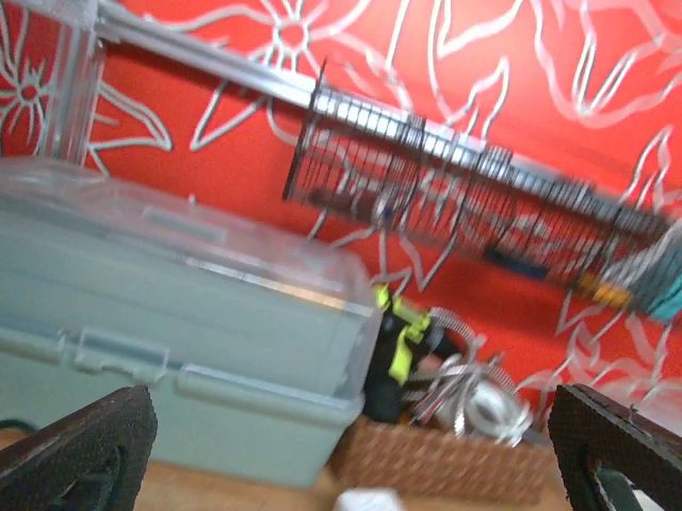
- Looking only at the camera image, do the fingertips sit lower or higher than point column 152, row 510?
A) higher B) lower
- A
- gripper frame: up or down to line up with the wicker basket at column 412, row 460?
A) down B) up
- A
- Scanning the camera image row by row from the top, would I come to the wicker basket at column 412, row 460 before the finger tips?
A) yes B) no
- B
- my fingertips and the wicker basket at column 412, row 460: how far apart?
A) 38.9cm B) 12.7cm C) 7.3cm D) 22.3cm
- A
